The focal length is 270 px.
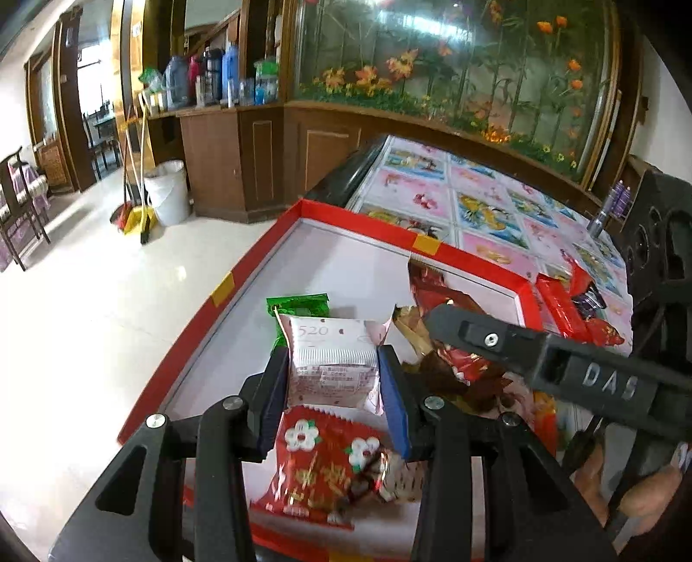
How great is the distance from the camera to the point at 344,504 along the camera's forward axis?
0.304ft

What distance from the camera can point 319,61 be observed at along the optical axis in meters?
1.01

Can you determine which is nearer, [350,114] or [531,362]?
[531,362]

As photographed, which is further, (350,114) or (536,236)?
(350,114)

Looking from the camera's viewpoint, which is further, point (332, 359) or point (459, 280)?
point (459, 280)

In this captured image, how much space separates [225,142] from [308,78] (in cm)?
55.8

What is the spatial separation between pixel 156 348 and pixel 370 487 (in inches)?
45.19

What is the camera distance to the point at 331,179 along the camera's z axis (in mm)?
398

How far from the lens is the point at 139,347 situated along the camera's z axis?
92.0 centimetres

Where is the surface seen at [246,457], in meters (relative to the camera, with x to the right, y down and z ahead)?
(-0.024, 0.048, 0.060)

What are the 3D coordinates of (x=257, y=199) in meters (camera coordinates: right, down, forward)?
(-0.445, -0.500, 1.487)

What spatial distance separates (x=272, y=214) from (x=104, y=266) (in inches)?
46.42

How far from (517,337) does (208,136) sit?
5.191 feet

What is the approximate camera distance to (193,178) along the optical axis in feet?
4.67

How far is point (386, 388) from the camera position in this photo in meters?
0.09

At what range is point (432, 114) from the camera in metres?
1.09

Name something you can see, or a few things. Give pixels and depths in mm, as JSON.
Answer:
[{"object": "white snack packet", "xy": [331, 363], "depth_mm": 100}, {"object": "red tray", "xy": [225, 285], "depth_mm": 175}]

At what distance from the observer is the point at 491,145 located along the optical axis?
3.388ft
